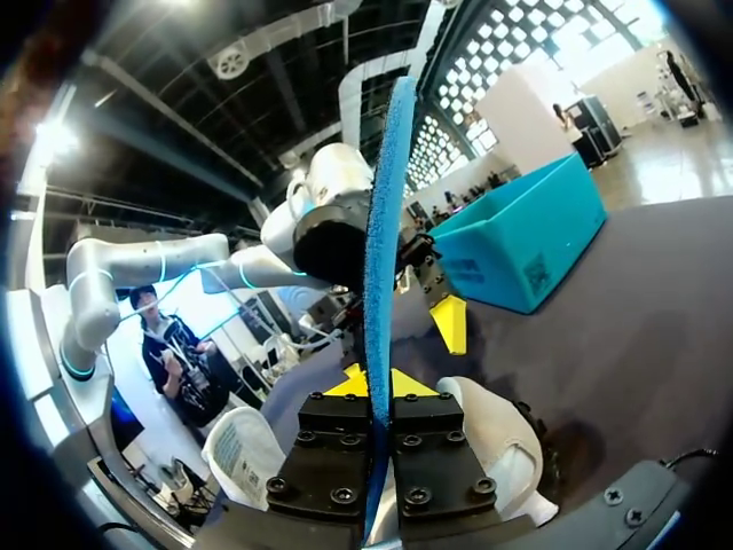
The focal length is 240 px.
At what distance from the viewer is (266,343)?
3328 millimetres

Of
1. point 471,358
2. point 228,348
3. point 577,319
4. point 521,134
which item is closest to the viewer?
point 577,319

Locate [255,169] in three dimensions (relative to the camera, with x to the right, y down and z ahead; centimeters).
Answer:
(-327.9, -292.5, 513.4)

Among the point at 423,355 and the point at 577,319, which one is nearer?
the point at 577,319

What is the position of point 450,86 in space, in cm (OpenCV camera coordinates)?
(179.1, -515.3, 462.7)

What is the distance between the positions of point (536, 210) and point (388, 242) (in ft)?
0.989

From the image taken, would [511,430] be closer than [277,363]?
Yes

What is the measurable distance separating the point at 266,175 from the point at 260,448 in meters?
7.016

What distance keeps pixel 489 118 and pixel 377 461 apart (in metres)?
6.327

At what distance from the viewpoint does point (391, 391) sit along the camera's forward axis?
0.093 m

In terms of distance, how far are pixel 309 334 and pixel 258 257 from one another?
98.71 inches

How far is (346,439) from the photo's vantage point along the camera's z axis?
0.067 meters

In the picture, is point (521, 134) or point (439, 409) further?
point (521, 134)

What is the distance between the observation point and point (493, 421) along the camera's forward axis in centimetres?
8.6

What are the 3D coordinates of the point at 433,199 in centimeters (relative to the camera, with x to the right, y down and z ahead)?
(154.0, -248.9, 692.2)

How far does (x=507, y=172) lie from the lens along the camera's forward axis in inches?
197.05

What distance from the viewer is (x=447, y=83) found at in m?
4.609

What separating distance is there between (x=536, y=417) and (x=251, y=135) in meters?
5.994

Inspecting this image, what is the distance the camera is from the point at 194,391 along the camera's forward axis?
1037 mm

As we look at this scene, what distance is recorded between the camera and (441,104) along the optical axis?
5237mm

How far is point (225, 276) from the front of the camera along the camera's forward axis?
0.514 m

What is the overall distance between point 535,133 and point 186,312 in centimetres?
612.2

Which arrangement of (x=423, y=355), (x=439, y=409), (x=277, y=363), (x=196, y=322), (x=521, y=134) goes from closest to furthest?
(x=439, y=409) → (x=423, y=355) → (x=196, y=322) → (x=277, y=363) → (x=521, y=134)
